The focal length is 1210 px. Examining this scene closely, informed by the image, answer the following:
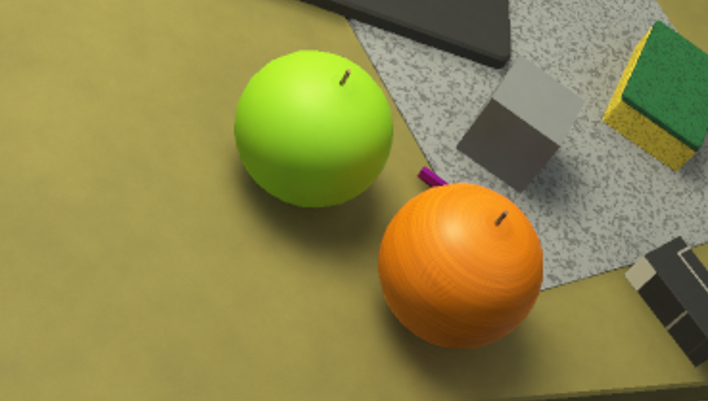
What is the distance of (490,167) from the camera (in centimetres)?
71.2

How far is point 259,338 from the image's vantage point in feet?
1.93

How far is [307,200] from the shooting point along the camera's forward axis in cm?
61.4

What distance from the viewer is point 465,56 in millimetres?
761

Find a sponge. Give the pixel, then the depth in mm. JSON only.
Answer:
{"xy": [666, 96], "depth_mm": 777}

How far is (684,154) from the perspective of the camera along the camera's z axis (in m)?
0.77

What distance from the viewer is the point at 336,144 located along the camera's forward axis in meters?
0.59

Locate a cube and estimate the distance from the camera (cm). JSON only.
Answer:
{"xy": [520, 125], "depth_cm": 68.3}

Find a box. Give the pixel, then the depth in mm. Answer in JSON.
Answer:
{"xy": [687, 300], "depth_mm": 684}

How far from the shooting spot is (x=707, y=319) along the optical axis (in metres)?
0.68
